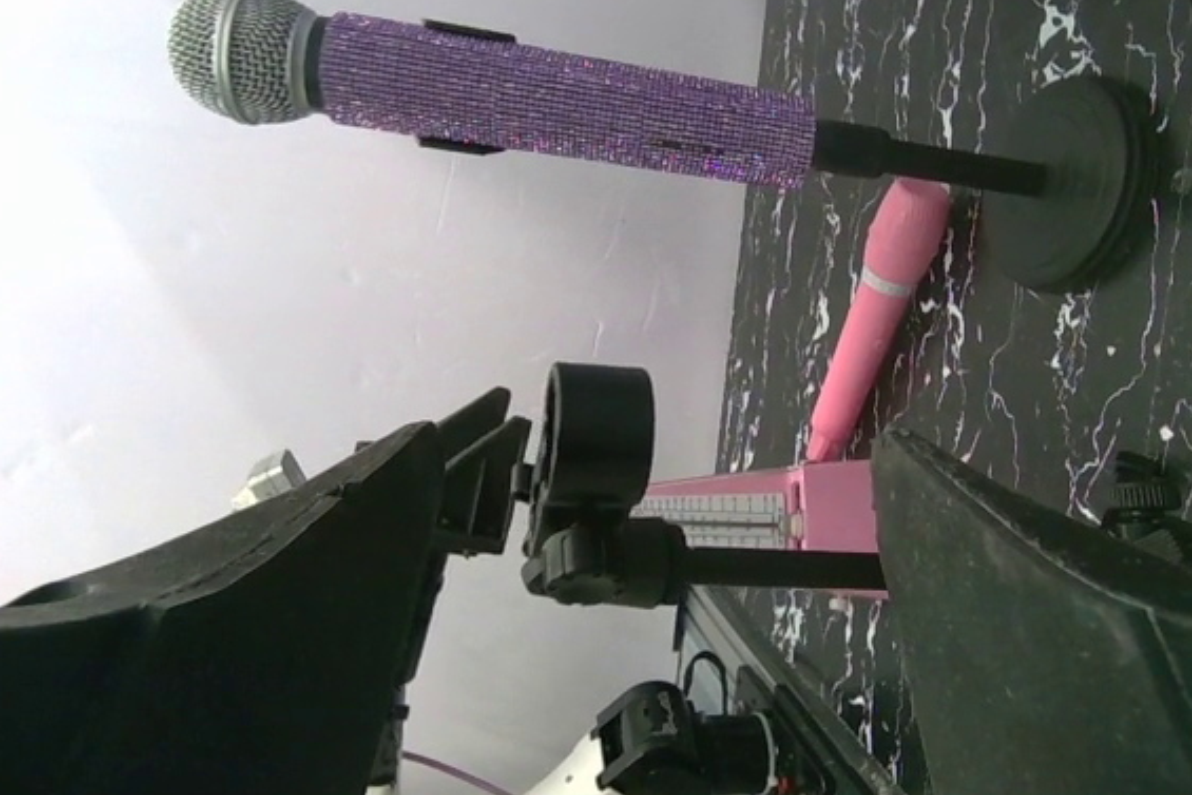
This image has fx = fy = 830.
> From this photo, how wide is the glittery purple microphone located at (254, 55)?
Roughly 4.5 cm.
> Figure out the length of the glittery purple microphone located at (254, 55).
Roughly 23.4 cm.
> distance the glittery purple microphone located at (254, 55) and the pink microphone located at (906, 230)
Roughly 37.0 cm.
